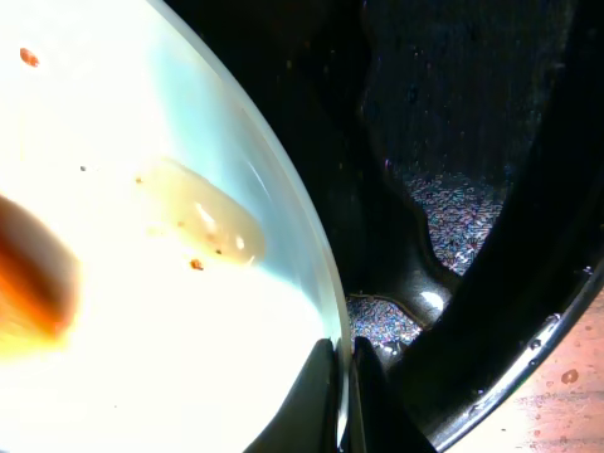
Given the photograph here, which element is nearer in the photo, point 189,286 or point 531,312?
point 531,312

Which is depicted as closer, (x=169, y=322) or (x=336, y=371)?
(x=336, y=371)

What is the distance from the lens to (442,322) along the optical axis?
9.9 cm

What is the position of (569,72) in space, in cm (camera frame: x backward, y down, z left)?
(-7.1, -2.9, -5.0)

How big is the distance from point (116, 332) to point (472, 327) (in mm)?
98

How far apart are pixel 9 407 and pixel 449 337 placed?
146mm

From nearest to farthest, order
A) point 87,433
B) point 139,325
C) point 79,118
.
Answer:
point 79,118 < point 139,325 < point 87,433

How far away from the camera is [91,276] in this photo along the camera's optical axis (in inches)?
4.58

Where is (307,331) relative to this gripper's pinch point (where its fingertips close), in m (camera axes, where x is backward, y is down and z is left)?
(-0.009, -0.008, 0.007)

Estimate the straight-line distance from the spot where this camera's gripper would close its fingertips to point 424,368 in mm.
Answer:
24

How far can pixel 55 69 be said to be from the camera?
9.3cm

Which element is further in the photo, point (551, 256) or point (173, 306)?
point (173, 306)

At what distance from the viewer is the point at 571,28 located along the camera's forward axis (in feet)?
0.227

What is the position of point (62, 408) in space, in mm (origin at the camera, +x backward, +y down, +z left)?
(-140, 59, 78)

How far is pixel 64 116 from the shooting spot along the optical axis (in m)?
0.097

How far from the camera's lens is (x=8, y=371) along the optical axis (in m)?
0.139

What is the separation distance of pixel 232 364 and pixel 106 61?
0.262 ft

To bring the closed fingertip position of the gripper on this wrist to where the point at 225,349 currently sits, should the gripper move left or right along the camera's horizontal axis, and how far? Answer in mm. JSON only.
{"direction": "left", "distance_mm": 29}

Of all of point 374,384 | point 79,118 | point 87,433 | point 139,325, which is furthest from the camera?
point 87,433

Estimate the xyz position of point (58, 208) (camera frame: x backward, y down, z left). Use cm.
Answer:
(-10.9, -0.5, 6.1)

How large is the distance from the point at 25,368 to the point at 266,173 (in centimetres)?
10.8

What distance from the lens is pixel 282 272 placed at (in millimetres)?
100

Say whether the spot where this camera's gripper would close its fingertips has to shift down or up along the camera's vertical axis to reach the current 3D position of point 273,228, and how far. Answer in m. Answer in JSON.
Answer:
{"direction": "up", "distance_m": 0.034}

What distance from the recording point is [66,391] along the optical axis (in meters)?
0.137

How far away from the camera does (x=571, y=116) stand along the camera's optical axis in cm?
7.2

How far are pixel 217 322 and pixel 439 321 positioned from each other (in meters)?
0.058
